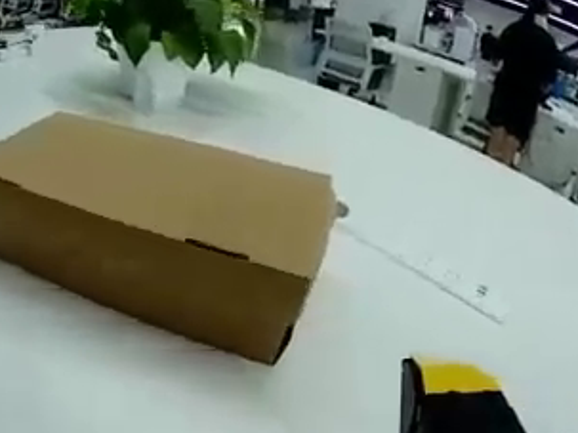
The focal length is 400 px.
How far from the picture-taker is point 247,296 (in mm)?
253

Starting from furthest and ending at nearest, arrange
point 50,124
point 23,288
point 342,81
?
point 342,81 > point 50,124 > point 23,288

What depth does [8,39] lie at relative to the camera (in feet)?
3.62

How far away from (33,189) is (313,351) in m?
0.25

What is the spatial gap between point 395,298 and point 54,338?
12.07 inches

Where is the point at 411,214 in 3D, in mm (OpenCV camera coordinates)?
(172, -1, 545)

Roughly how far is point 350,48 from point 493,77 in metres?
1.26

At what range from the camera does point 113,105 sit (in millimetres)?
685

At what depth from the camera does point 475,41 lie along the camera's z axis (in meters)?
4.68

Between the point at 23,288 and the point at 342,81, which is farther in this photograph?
the point at 342,81

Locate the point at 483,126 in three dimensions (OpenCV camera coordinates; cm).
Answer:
(146.2, -60.7, 266.2)

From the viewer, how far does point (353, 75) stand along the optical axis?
3.23 meters

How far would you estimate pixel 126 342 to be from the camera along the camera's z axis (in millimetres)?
268

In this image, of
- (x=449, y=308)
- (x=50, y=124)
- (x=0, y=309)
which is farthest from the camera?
(x=449, y=308)

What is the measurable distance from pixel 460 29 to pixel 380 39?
241.8 cm

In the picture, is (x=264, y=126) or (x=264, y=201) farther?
(x=264, y=126)

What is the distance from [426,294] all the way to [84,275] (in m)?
0.33

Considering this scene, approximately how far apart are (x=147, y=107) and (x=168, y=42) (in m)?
0.15

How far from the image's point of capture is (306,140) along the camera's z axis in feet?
2.31

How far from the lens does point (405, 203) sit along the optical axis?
0.57 m

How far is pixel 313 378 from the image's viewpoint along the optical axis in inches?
11.19

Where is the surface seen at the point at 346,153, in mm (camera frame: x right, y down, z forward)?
(102, -107, 691)
